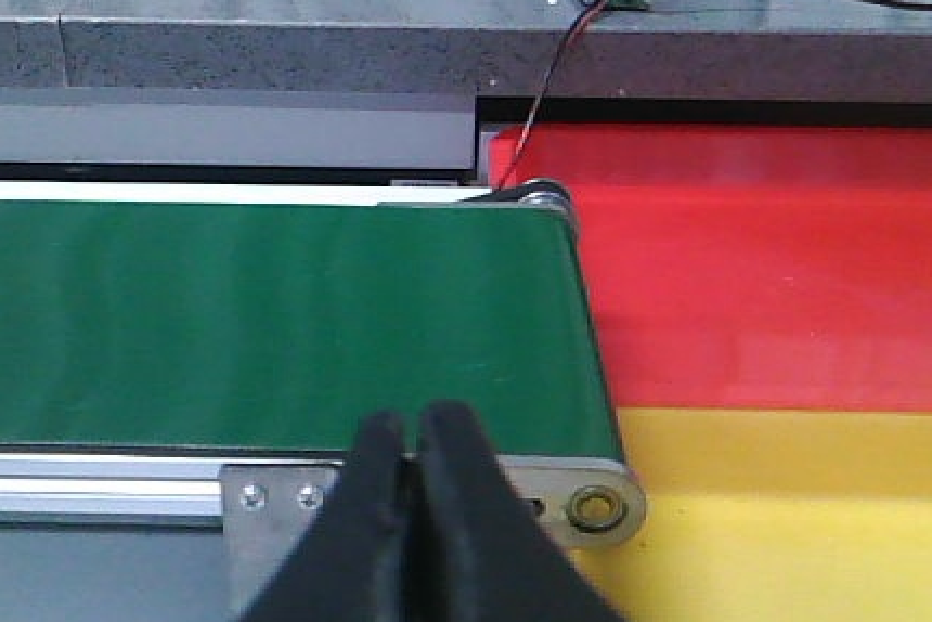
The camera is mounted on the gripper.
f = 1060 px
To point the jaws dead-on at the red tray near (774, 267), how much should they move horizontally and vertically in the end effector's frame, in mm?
right: 179 mm, down: 141 mm

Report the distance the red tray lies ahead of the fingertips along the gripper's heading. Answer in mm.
374 mm

